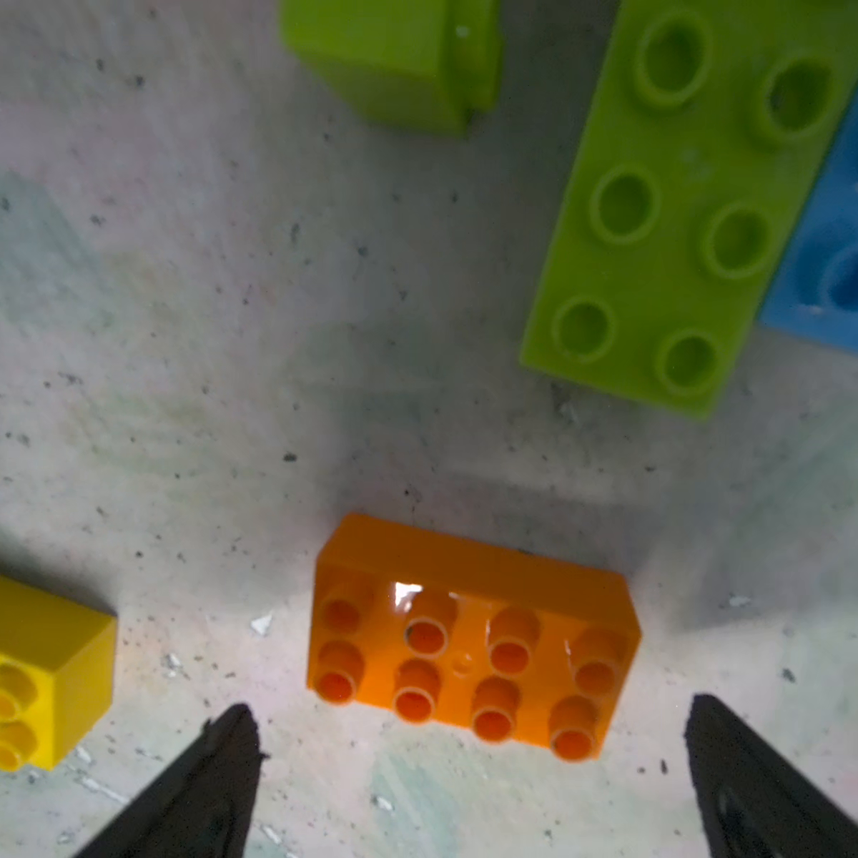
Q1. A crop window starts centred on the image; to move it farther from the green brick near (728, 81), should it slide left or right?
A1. left

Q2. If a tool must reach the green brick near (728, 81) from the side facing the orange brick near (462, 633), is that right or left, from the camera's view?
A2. left

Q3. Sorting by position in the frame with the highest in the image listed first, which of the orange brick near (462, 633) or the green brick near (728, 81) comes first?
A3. the green brick

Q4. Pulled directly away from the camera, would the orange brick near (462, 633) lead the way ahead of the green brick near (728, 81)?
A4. yes

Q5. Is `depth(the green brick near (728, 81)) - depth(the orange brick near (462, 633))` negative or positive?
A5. negative

